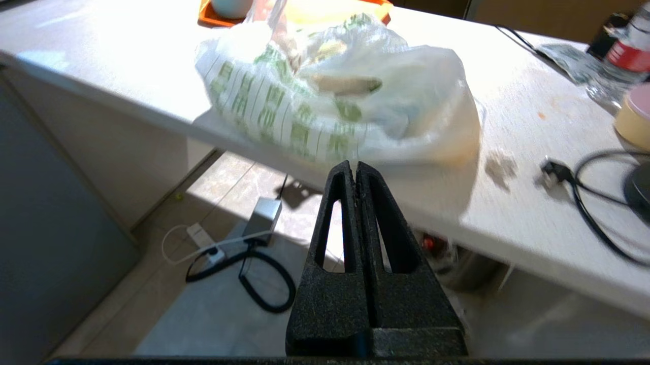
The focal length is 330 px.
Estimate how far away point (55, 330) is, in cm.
99.6
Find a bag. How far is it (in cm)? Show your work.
Pixel: (294, 87)
Opposite edges: (196, 63), (477, 112)
Span in pixels = √((477 − 196)² + (112 − 63)²) = 285 px
Physical span ≈ 35.7 cm
Distance from the camera = focal length × physical span / span in pixels = 330 × 35.7 / 285 = 41.3 cm
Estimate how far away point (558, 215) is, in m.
0.40
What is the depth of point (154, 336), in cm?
106.2
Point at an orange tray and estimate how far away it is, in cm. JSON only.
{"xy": [210, 19], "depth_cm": 73.3}
